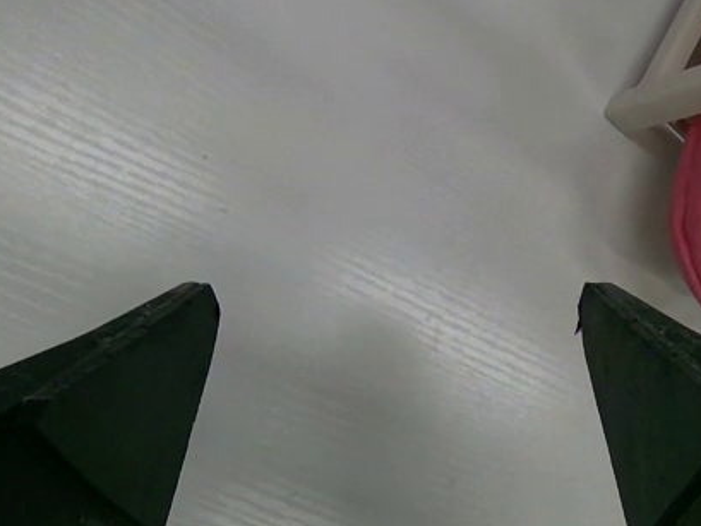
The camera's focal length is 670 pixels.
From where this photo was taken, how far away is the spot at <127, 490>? 11.4 centimeters
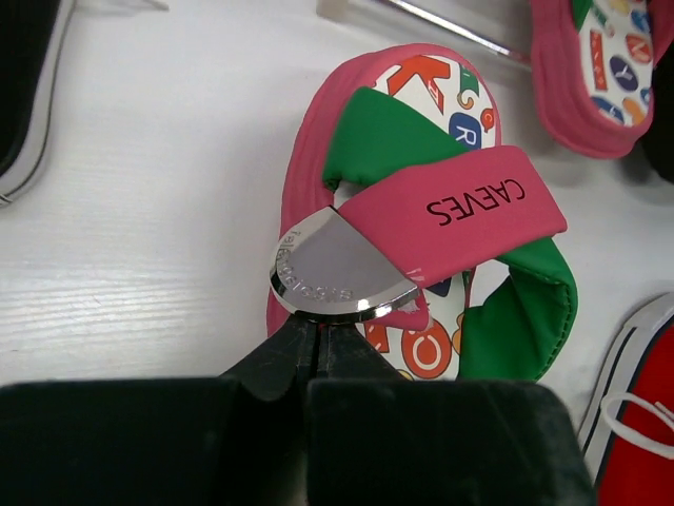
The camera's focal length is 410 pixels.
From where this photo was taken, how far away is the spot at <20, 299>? 19.1 centimeters
